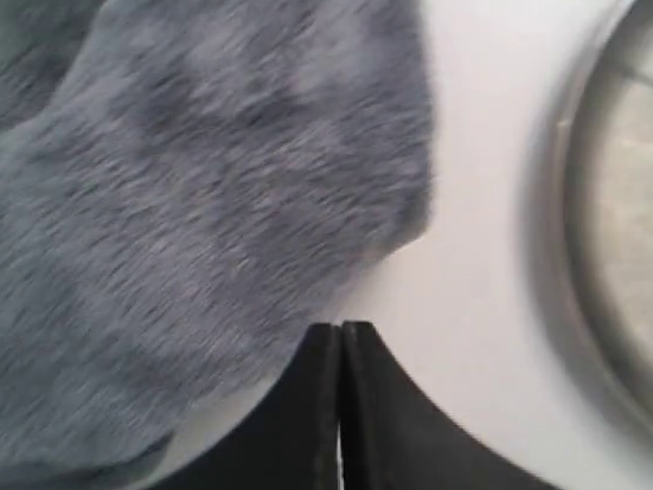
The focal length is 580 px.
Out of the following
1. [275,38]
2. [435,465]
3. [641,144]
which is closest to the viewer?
[435,465]

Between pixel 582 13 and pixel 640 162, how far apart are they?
0.239ft

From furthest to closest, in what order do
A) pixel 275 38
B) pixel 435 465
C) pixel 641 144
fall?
pixel 641 144 > pixel 275 38 > pixel 435 465

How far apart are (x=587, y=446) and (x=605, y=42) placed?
17.7cm

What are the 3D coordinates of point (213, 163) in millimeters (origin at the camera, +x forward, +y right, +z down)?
(161, -31, -22)

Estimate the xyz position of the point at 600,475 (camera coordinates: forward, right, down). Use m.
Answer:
(0.260, 0.121, 0.102)

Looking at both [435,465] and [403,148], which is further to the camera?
[403,148]

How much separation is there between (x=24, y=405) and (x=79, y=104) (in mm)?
86

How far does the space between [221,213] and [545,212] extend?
16.3 centimetres

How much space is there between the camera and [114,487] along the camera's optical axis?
210mm

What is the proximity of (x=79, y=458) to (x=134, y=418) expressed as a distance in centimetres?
1.9

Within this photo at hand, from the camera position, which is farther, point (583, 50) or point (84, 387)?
point (583, 50)

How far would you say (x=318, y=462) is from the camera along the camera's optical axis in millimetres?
70

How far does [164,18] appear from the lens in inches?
6.33

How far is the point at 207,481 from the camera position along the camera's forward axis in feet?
0.213

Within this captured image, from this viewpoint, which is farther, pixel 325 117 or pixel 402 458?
pixel 325 117

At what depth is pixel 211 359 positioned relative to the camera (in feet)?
0.562

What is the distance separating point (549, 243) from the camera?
26.2cm

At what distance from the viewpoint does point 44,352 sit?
0.550 feet

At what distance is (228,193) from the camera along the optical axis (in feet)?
0.538

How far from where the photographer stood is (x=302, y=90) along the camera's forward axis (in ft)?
0.537

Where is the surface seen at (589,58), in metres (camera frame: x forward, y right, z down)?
(0.252, 0.114, -0.081)

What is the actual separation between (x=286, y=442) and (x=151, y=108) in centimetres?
11.2
